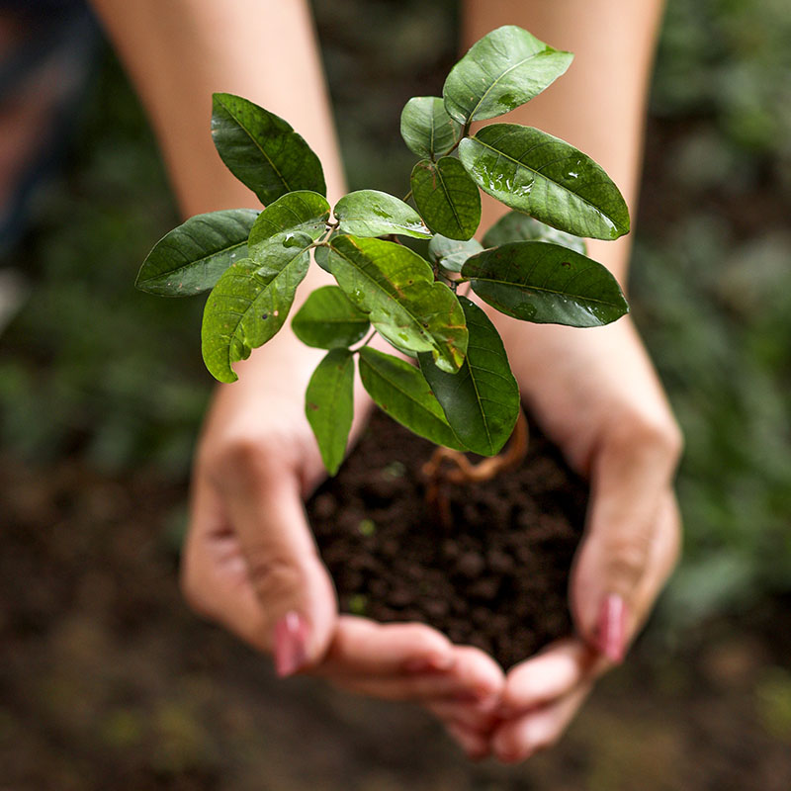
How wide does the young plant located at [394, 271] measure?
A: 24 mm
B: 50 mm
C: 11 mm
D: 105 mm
D

